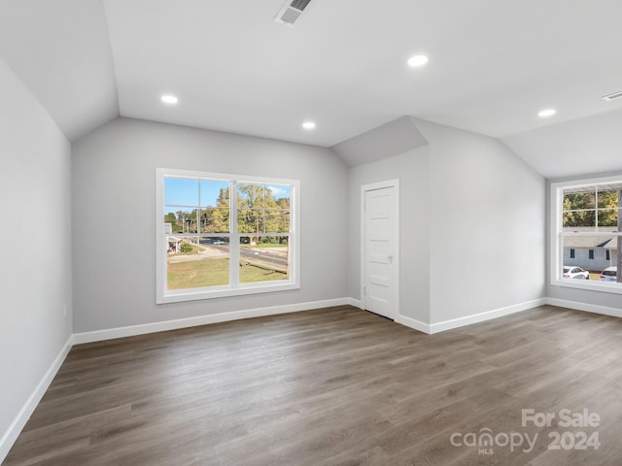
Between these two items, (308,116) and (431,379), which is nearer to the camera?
(431,379)

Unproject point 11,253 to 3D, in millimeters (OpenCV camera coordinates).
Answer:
(-1947, 136, 2023)

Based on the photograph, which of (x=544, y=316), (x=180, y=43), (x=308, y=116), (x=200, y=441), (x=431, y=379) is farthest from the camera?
(x=544, y=316)

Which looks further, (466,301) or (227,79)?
(466,301)

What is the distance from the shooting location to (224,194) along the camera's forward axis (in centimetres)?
468

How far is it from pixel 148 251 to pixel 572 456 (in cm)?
442

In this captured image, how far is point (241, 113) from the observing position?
381cm

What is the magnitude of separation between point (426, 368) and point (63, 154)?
4.35m

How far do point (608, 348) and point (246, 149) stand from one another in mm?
5203

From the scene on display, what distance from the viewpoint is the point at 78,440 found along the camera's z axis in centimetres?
203

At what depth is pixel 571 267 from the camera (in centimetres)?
550

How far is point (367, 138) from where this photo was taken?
4637 mm

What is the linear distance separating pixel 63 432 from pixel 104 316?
194 cm

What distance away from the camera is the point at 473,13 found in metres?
2.04

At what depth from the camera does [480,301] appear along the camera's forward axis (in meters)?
4.57

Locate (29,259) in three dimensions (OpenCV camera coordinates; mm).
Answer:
(-2104, 200, 2330)

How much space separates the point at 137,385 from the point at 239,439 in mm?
1255

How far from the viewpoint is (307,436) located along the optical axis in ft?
6.73

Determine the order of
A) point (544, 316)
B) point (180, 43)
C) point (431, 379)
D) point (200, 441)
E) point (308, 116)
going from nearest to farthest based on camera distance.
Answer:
point (200, 441), point (180, 43), point (431, 379), point (308, 116), point (544, 316)

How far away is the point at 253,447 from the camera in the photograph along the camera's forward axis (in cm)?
195

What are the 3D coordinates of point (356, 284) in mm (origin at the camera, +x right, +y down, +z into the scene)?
(793, 912, 5469)

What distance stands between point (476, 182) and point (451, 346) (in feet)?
7.81

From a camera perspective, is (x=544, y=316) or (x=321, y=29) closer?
(x=321, y=29)
